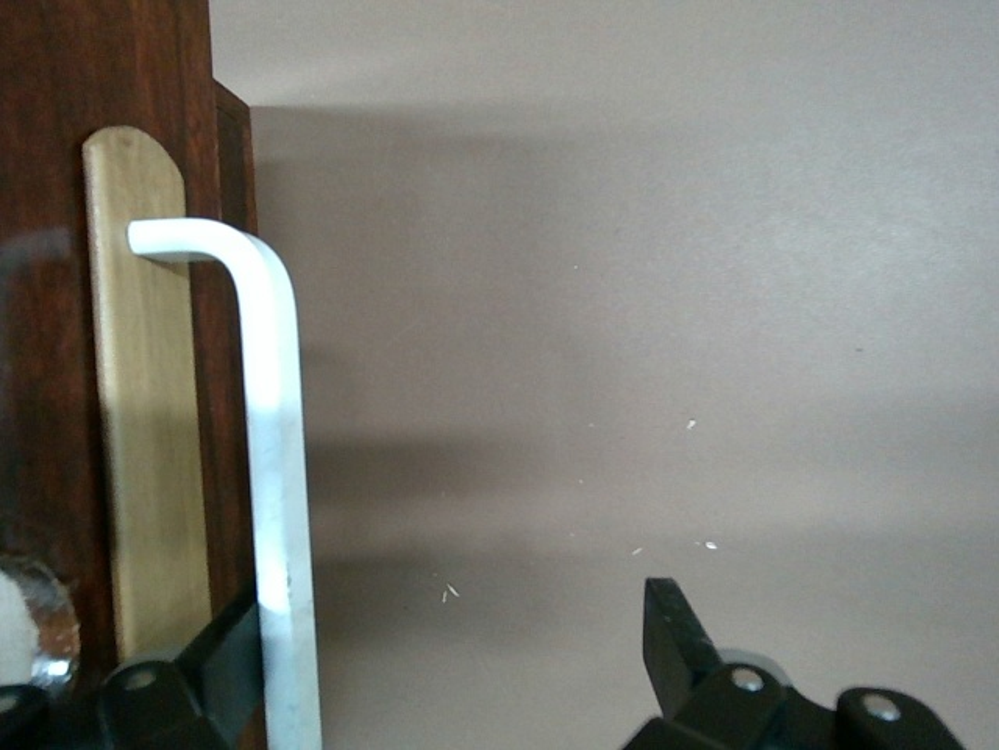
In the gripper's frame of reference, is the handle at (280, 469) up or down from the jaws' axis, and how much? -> up: 4.7 cm
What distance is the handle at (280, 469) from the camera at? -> 12.5 cm
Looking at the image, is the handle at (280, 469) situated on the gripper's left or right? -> left
